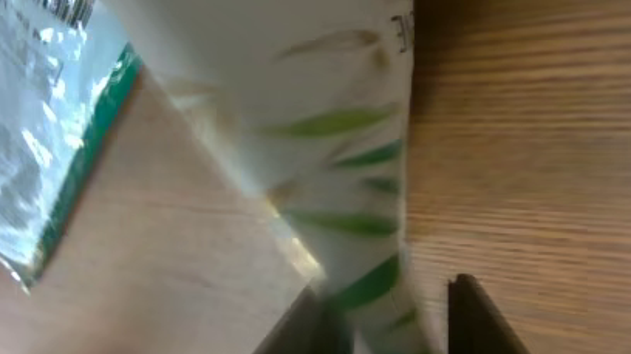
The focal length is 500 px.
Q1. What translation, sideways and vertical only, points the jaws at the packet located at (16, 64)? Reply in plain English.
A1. You'd go 11.9 cm left and 2.1 cm up.

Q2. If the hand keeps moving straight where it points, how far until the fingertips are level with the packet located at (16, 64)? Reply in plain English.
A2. The packet located at (16, 64): 8.0 cm.

